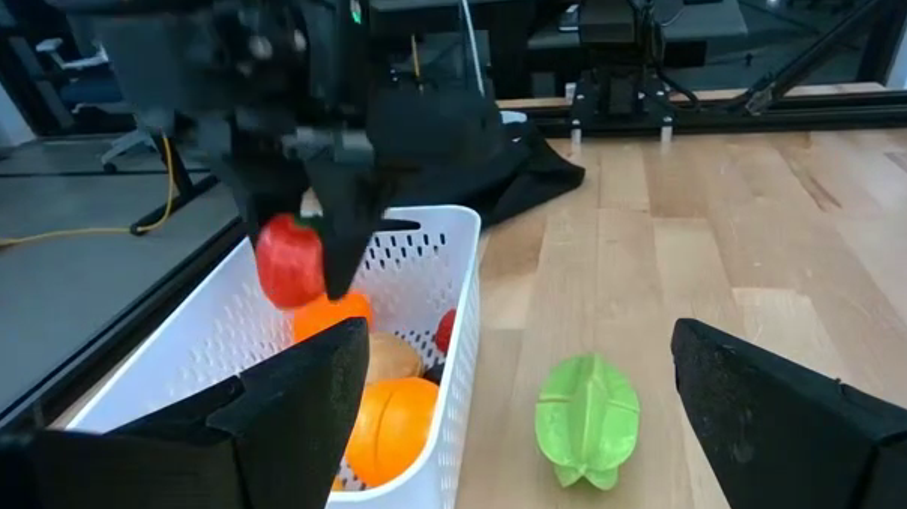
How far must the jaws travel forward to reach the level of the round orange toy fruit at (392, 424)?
Moving straight along its axis, the tool tip reaches the level of the round orange toy fruit at (392, 424) after 80 mm.
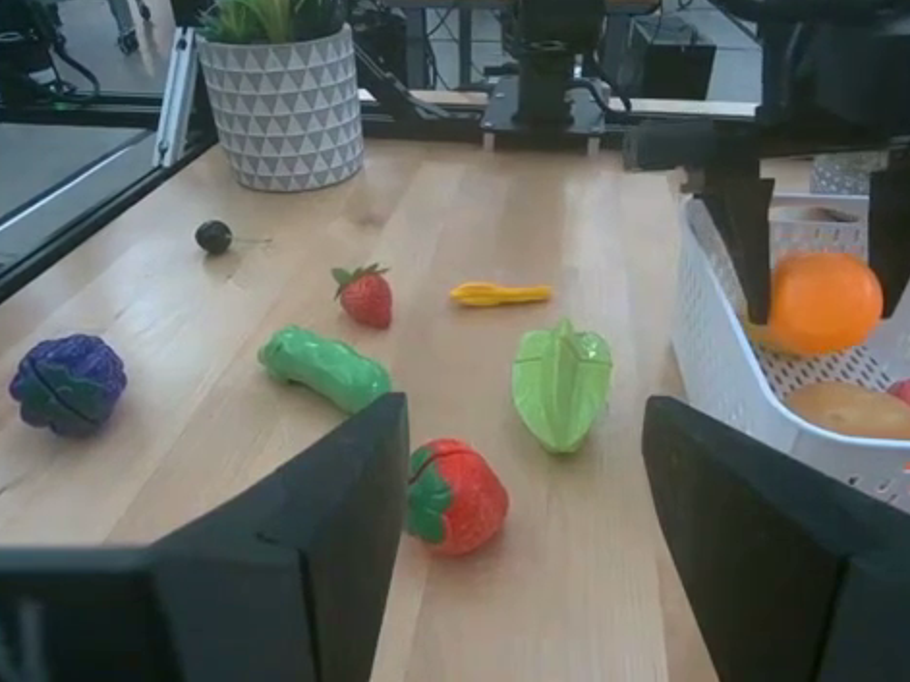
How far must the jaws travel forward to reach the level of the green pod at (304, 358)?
Moving straight along its axis, the tool tip reaches the level of the green pod at (304, 358) after 213 mm.
